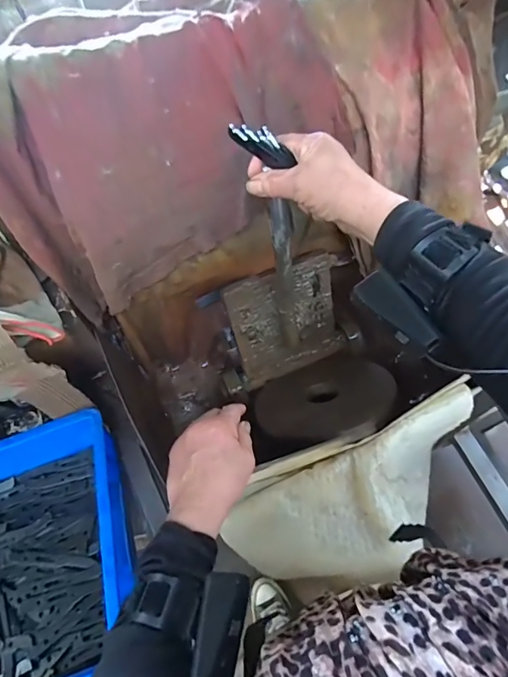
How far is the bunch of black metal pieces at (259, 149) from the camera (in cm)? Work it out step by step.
Endpoints: (231, 124), (289, 168)
True span ≈ 6.5 cm
Apparent span = √((289 − 231)² + (168 − 124)²) = 73 px
Focal length ≈ 430 px
Distance = focal length × true span / apparent span = 430 × 6.5 / 73 = 38.3 cm
